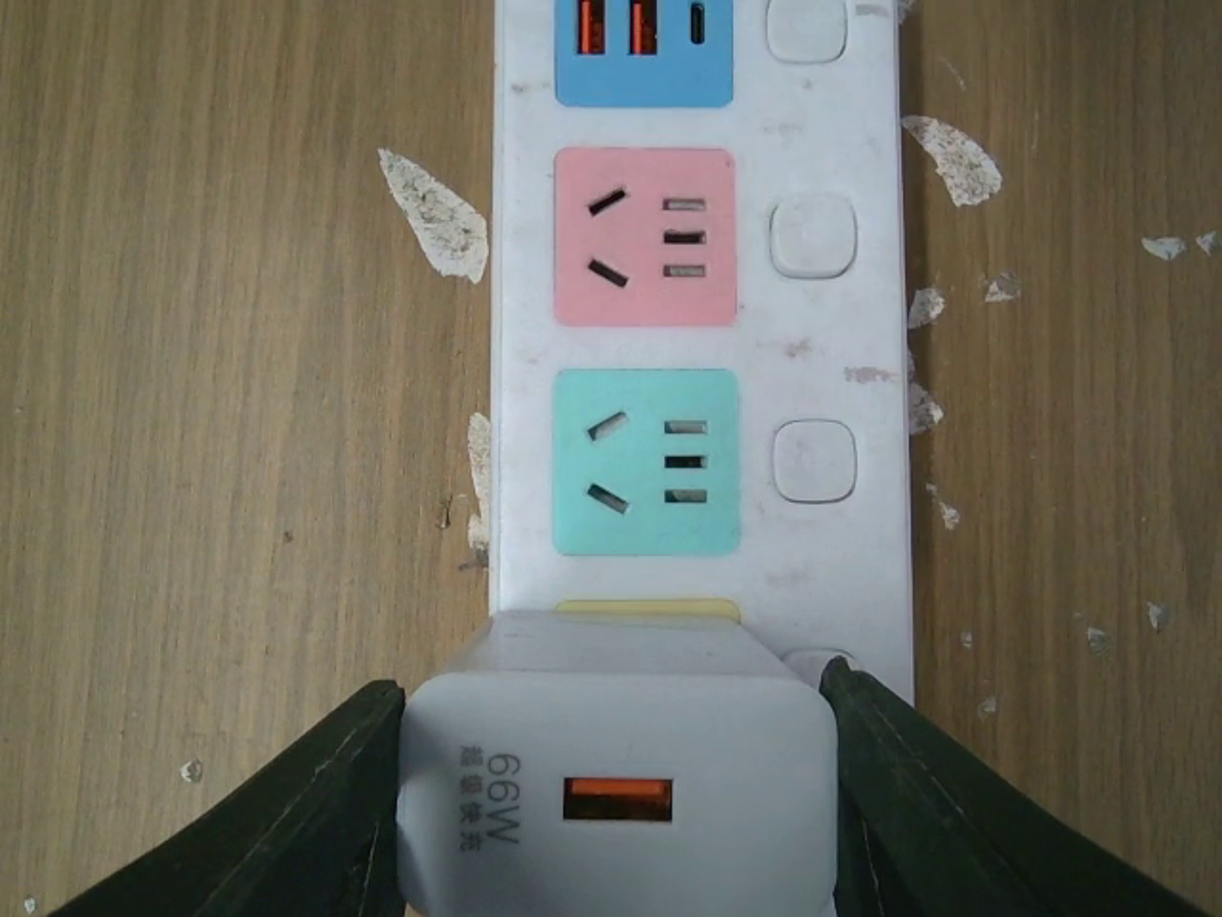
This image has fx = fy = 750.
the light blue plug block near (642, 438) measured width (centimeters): 3.3
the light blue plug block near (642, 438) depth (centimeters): 13.6
